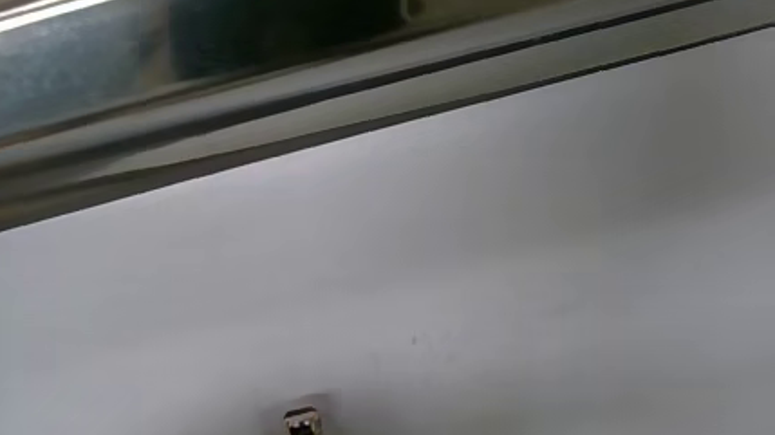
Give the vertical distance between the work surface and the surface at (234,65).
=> It's 29 mm up.
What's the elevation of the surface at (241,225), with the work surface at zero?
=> Its height is 0 mm.
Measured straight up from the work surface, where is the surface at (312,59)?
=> It's 28 mm up.
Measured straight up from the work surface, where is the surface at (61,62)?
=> Its height is 30 mm.
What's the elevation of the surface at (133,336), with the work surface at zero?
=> It's 0 mm up.
